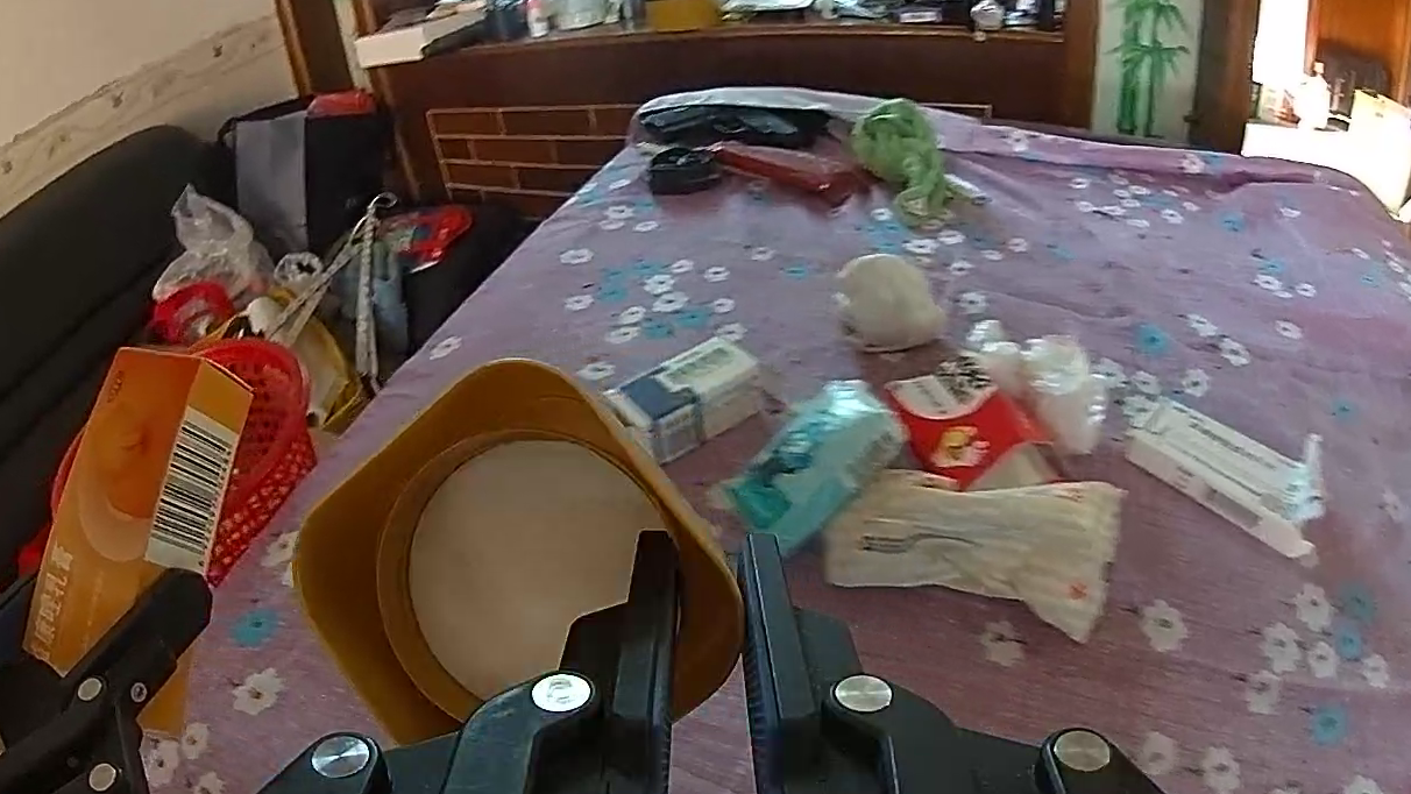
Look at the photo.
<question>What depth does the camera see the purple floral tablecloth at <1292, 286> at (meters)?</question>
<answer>About 0.426 meters.</answer>
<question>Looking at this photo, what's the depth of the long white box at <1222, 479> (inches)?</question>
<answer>About 11.3 inches.</answer>
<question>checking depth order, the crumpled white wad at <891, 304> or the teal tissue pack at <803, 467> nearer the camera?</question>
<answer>The teal tissue pack.</answer>
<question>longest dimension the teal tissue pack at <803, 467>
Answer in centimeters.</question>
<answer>About 7.8 centimeters.</answer>
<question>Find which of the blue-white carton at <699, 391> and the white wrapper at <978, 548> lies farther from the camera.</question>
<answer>The blue-white carton.</answer>
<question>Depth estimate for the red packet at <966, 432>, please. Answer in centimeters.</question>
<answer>About 32.0 centimeters.</answer>
